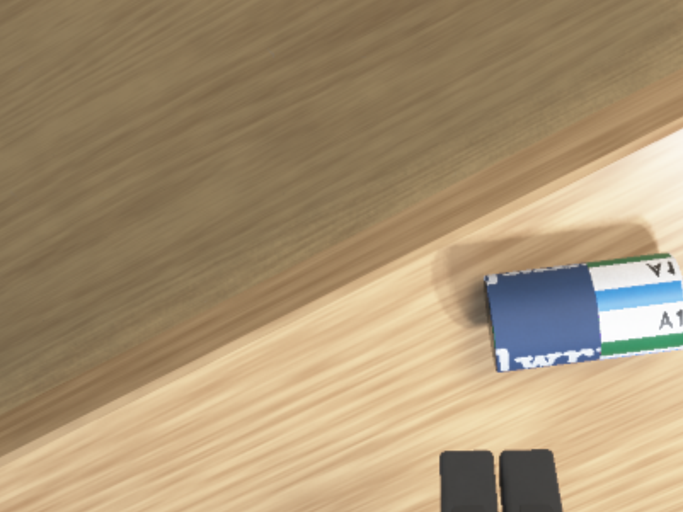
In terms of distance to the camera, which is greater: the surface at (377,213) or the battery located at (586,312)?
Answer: surface at (377,213)
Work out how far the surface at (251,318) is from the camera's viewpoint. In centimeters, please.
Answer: 29.4
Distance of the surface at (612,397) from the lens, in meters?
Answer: 0.295
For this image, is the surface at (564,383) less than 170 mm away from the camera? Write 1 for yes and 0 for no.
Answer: 0
